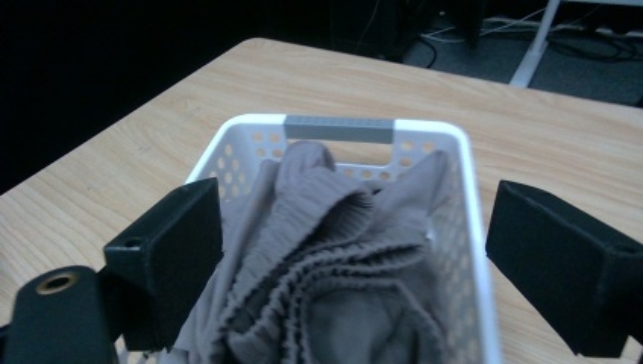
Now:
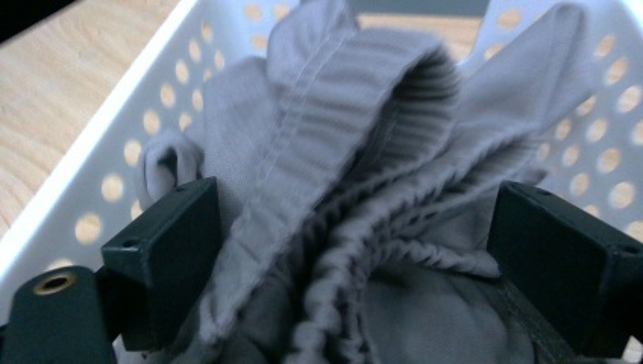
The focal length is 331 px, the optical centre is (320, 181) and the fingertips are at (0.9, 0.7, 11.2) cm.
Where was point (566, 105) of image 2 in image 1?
[439, 201]
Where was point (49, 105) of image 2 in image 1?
[119, 185]
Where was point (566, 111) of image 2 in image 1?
[439, 201]
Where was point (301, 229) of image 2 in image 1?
[277, 267]
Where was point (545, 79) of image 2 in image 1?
[430, 189]
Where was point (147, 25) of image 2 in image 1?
[187, 125]
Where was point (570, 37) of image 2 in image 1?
[442, 166]
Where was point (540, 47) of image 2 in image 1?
[429, 171]
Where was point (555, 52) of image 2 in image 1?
[435, 174]
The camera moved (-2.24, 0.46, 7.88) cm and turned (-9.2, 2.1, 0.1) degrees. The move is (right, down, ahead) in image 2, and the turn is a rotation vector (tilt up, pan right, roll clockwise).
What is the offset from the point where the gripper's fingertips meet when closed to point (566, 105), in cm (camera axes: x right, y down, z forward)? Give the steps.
Same point in image 1: (439, 201)
Lens distortion: small
With the camera's turn undone = (439, 201) rotated by (9.2, -2.1, -0.1) degrees = (426, 148)
Disparity in x = 426 − 566 = -140 px
Pixels from centre = 426 − 320 = 106 px
Depth = (focal length × move right − pixels from centre × move ahead) / disparity = (331 × (-2.24) − 106 × 7.88) / (-140) = (-741.44 − 835.28) / (-140) = -1576.72 / (-140) = 11.3 cm
Right of the camera = (x − centre x) × depth / focal length = (566 − 320) × 11.3 / 331 = 8.4 cm
Down from the camera = (y − centre y) × depth / focal length = (105 − 181) × 11.3 / 331 = -2.6 cm
From the fingertips = (right, down, depth) − fingertips = (8.4, -2.6, 11.3) − (0.9, 0.7, 11.2) = (7.5, -3.3, 0.1) cm
Would closing now pinch that exact spot? no
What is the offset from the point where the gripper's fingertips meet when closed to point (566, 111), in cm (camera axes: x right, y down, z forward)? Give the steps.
Same point in image 1: (439, 201)
Lens distortion: small
With the camera's turn undone = (439, 201) rotated by (9.2, -2.1, -0.1) degrees = (426, 148)
Disparity in x = 426 − 566 = -140 px
Pixels from centre = 426 − 320 = 106 px
Depth = (focal length × move right − pixels from centre × move ahead) / disparity = (331 × (-2.24) − 106 × 7.88) / (-140) = (-741.44 − 835.28) / (-140) = -1576.72 / (-140) = 11.3 cm
Right of the camera = (x − centre x) × depth / focal length = (566 − 320) × 11.3 / 331 = 8.4 cm
Down from the camera = (y − centre y) × depth / focal length = (111 − 181) × 11.3 / 331 = -2.4 cm
From the fingertips = (right, down, depth) − fingertips = (8.4, -2.4, 11.3) − (0.9, 0.7, 11.2) = (7.5, -3.1, 0.1) cm
Would closing now pinch that exact spot? no
